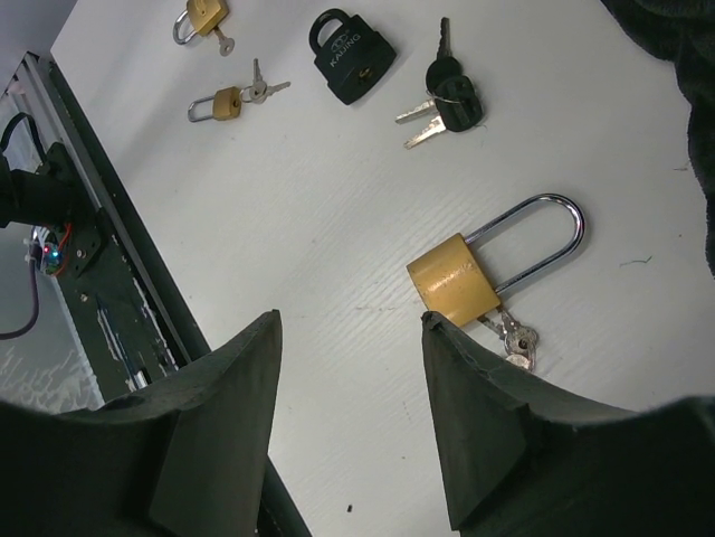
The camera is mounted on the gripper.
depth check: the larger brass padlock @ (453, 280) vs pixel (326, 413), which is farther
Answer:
Pixel (326, 413).
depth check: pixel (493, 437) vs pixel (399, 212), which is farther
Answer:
Pixel (399, 212).
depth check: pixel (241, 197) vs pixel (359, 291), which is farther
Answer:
Pixel (241, 197).
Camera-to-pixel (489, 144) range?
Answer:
12.1 inches.
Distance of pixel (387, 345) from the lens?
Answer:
12.9 inches.
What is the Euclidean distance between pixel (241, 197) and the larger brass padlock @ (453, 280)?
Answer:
9.0 inches.
